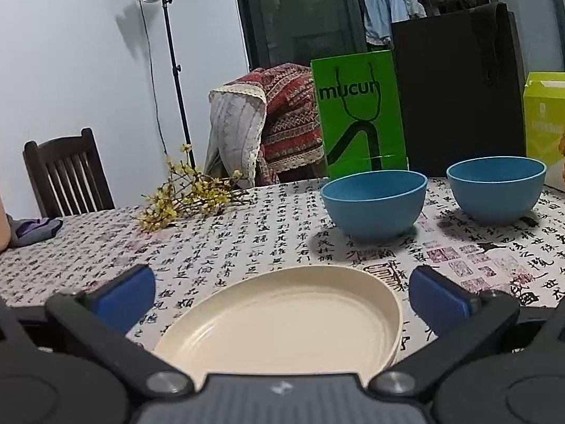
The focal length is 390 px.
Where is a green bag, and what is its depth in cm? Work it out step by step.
Position in the image: (358, 117)
Opposite edges: (319, 120), (400, 108)
Size in pixels = sqrt((400 - 319)^2 + (120 - 108)^2) = 82 px
Real size: about 17.6 cm
Depth = focal length * real size / size in pixels = 390 * 17.6 / 82 = 83.7 cm
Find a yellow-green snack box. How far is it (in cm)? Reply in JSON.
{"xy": [563, 124], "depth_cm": 51.5}
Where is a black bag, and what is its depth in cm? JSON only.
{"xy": [455, 90], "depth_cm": 70.8}
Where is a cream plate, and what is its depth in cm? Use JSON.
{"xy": [287, 322], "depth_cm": 33.5}
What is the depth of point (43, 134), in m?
1.186
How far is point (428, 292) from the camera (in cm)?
11.1
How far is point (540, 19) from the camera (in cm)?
214.4
